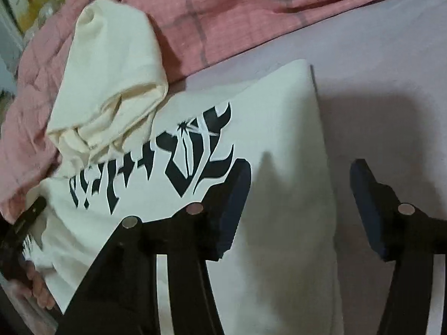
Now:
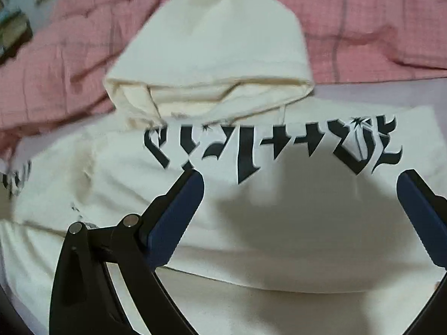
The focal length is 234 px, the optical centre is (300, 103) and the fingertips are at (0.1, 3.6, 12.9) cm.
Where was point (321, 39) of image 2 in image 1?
[174, 25]
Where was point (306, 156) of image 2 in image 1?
[146, 180]
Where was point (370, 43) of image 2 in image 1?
[239, 2]
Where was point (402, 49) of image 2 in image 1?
out of view
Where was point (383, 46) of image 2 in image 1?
out of view
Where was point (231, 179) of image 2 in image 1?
[106, 211]
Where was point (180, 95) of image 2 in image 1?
[89, 129]
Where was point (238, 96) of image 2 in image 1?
[118, 115]
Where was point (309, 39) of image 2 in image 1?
[165, 30]
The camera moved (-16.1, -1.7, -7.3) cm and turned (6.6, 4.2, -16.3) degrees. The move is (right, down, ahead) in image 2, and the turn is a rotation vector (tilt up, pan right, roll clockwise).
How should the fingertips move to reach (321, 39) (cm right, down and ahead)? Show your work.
In image 1: (174, 25)
Lens distortion: too large to triangulate
Estimated depth ≈ 30.5 cm
Right of the camera ≈ 2.9 cm
Down from the camera ≈ -8.6 cm
From the fingertips = (right, down, depth) - fingertips = (2.9, -8.6, 30.5) - (0.1, 3.6, 12.9) = (2.8, -12.2, 17.6) cm
Between the fingers? no
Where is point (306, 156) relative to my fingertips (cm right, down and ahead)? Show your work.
In image 1: (146, 180)
Lens distortion: too large to triangulate
Estimated depth ≈ 24.1 cm
Right of the camera ≈ 0.7 cm
Down from the camera ≈ 5.6 cm
From the fingertips = (right, down, depth) - fingertips = (0.7, 5.6, 24.1) - (0.1, 3.6, 12.9) = (0.6, 2.0, 11.2) cm
Between the fingers? no
